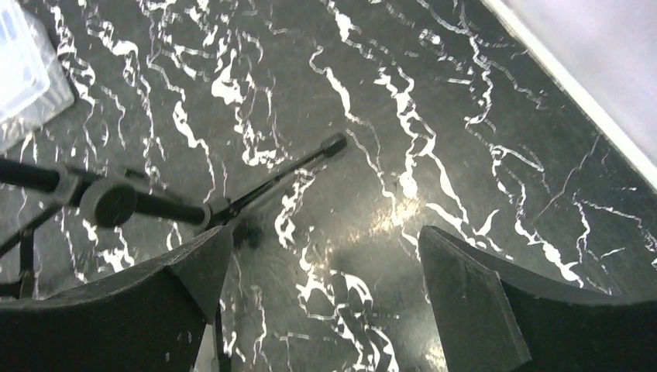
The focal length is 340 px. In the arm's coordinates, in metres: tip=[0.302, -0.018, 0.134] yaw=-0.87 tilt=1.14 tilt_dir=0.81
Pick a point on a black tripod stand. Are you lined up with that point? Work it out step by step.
Black tripod stand: pixel (108, 198)
Spot straight below the gripper: (351, 249)
Offset right in the picture ≈ -0.079 m
Offset up in the picture ≈ 0.012 m
Picture right, in the arm's axes = (cos(yaw), sin(yaw)) = (cos(-0.87), sin(-0.87)) = (0.645, -0.764)
Picture up, in the arm's axes = (-sin(yaw), cos(yaw)) = (0.764, 0.645)
Move = offset right × picture right + offset up × picture up = -0.079 × (0.645, -0.764) + 0.012 × (0.764, 0.645) = (-0.042, 0.068) m
Target = tip + move = (0.302, -0.018) + (-0.042, 0.068) = (0.260, 0.050) m
Distance to move = √((-0.042)² + 0.068²) = 0.080 m
Lined up (within 0.02 m)? 0.080 ≥ 0.02, so no
